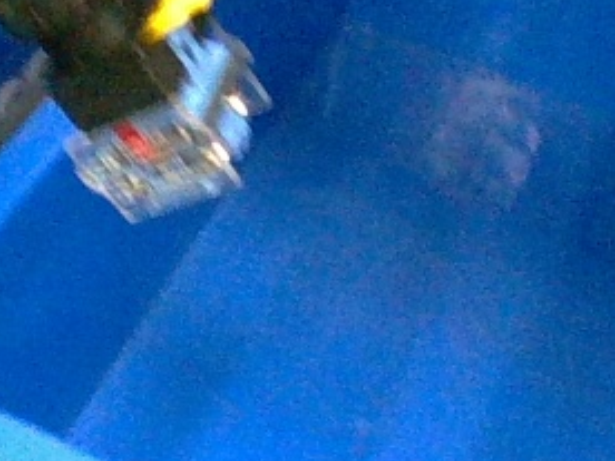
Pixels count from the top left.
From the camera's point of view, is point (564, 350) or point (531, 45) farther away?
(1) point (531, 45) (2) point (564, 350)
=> (1)
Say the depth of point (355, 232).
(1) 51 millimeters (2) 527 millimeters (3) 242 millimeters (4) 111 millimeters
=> (2)
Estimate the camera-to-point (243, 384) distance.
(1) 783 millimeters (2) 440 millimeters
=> (2)
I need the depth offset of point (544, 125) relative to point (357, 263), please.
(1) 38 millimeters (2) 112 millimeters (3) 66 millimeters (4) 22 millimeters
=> (2)
